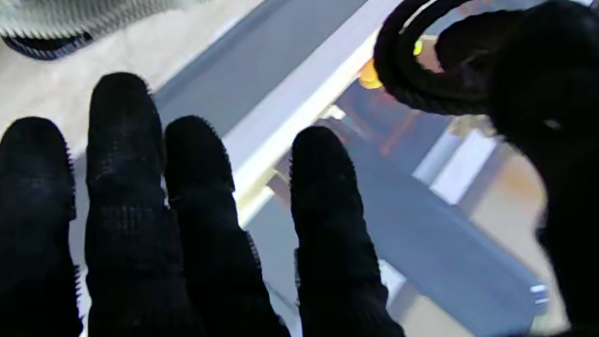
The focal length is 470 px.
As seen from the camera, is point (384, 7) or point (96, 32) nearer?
point (96, 32)

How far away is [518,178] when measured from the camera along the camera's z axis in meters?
0.485

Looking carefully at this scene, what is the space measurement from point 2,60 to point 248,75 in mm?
274

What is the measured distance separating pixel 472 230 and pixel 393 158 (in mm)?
92

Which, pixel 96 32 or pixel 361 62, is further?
pixel 361 62

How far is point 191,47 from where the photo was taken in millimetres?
438

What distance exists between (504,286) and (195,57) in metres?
0.353

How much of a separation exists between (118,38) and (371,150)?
258 mm

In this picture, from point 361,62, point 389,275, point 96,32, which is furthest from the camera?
point 361,62

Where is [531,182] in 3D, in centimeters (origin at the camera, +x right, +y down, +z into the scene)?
(22.0, 1.1, 48.8)

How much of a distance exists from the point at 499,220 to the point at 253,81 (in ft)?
0.866

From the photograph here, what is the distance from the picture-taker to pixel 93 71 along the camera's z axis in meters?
0.313

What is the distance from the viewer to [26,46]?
0.616 feet

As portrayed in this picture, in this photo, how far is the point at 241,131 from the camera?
444 mm

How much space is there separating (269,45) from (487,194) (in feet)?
0.847

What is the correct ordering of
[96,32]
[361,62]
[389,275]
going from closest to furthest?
[96,32], [389,275], [361,62]

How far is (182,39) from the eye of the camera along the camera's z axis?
0.403m

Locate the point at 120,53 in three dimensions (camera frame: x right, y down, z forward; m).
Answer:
(-0.133, -0.085, 0.325)

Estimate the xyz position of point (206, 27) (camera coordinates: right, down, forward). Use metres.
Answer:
(-0.090, -0.135, 0.430)

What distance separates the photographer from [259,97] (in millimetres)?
464

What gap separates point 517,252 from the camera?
17.82 inches

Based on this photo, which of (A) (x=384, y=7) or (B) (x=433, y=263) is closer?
(B) (x=433, y=263)

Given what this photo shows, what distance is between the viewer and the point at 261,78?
47.3cm
